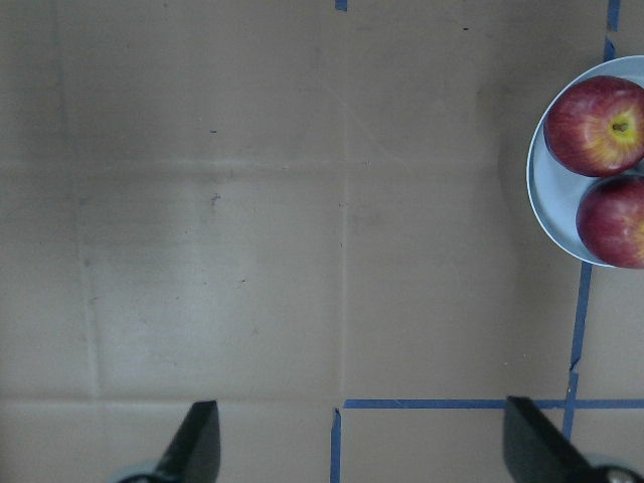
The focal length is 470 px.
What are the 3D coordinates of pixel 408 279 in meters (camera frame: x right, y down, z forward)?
(0.077, 0.039, 0.446)

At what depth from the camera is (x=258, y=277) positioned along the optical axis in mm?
445

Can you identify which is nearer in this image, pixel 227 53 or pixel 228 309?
pixel 227 53

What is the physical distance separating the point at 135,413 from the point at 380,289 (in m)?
0.280

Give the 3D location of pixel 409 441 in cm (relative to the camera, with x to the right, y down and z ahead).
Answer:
(8.3, 20.9, 47.9)

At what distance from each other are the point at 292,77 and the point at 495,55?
0.587 feet

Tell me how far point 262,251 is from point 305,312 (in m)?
0.073

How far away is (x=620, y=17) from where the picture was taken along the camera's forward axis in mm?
400

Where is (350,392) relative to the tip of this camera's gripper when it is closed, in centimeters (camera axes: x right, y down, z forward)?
(1.2, 9.6, 30.9)

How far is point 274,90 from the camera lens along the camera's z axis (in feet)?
1.352

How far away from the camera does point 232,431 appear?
47.7 centimetres

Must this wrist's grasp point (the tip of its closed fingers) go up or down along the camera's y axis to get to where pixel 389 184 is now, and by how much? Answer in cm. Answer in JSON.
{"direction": "up", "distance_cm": 11.0}

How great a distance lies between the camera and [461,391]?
1.536 ft

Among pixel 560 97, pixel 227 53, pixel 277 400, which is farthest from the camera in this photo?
pixel 277 400

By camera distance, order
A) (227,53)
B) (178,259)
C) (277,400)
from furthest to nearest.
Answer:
(277,400)
(178,259)
(227,53)

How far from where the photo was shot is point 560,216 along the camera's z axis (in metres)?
0.425

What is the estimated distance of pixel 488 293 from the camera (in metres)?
0.448

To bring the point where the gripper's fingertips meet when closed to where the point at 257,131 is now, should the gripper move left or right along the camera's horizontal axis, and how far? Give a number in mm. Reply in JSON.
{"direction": "left", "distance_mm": 75}

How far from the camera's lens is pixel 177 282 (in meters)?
0.446

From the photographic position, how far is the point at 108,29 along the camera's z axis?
1.317 ft

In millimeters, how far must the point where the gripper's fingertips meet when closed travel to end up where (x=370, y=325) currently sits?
298

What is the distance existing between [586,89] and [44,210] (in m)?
0.478

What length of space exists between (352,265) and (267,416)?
0.180 metres

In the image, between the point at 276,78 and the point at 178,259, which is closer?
the point at 276,78

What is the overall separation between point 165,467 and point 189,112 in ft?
1.175

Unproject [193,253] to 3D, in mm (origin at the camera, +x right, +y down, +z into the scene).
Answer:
(-127, 14, 441)

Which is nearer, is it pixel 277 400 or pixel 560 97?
pixel 560 97
